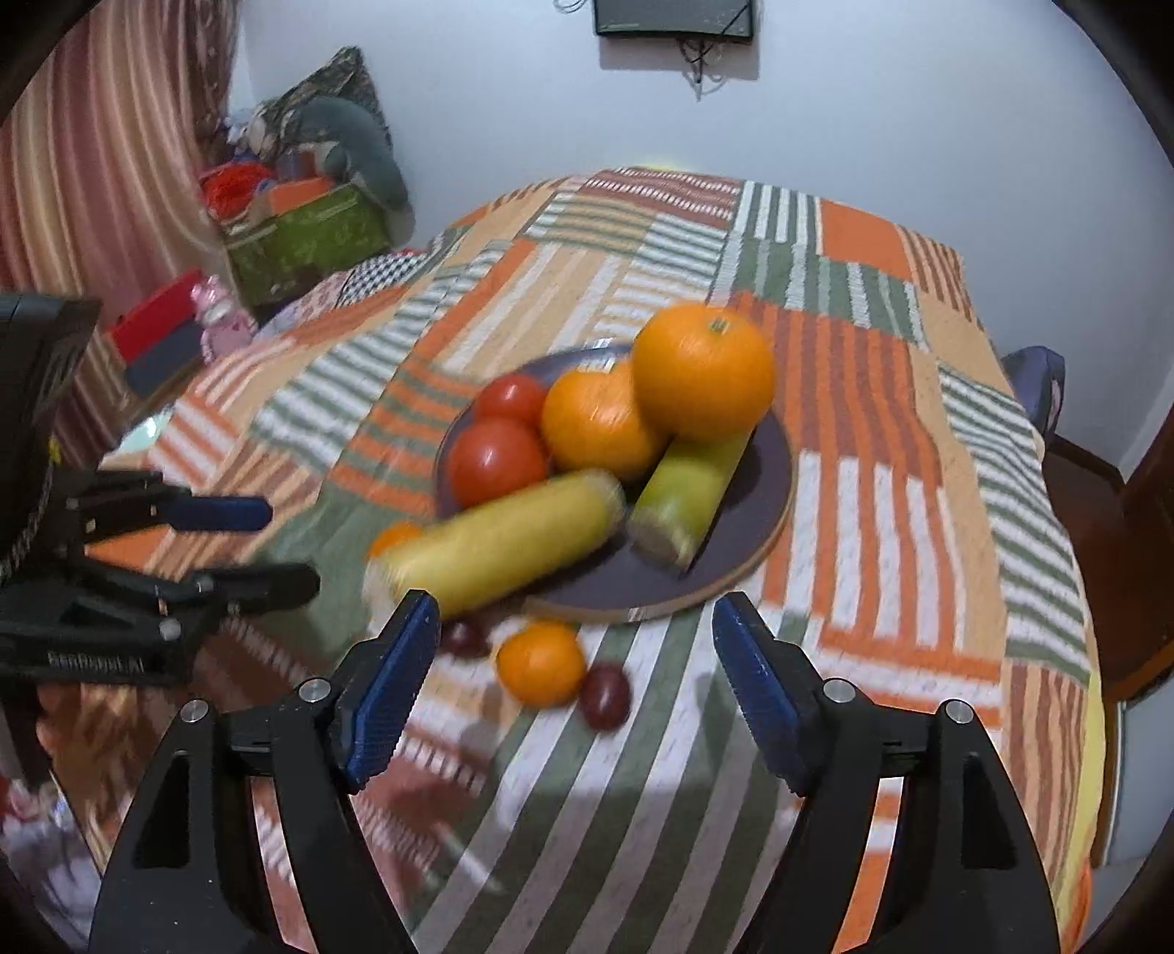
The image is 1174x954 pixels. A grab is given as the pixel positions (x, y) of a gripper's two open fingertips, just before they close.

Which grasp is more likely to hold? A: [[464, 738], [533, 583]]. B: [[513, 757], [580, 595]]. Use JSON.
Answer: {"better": "B", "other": "slips"}

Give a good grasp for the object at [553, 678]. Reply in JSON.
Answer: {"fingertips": [[481, 752], [632, 615]]}

